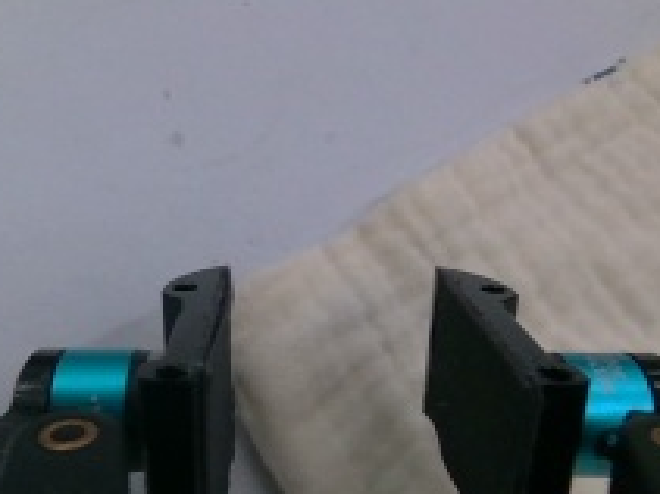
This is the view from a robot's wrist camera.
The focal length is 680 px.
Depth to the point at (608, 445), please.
~7.6 cm
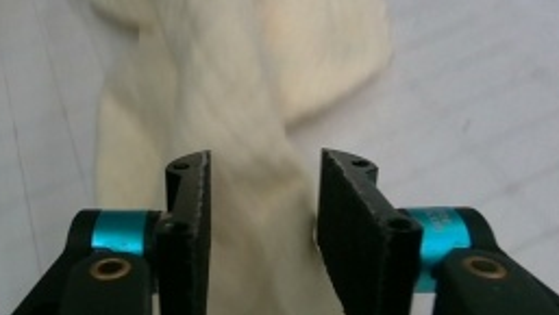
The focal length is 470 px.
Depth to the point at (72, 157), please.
~19.1 cm
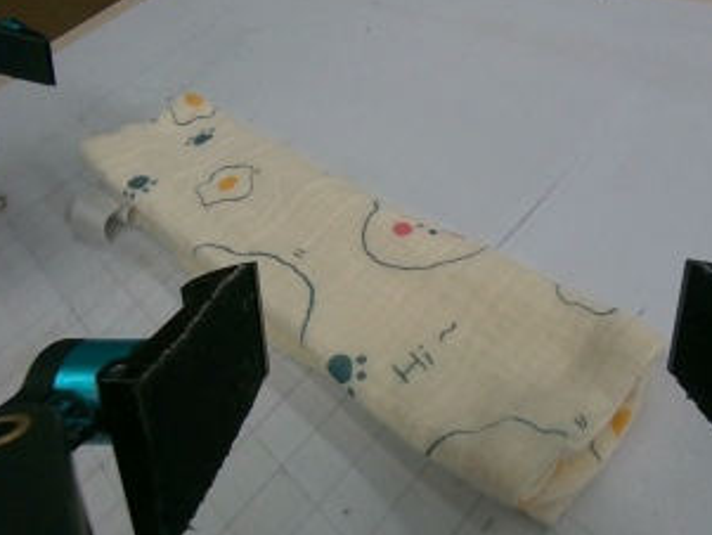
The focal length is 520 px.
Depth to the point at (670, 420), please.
~14.4 cm
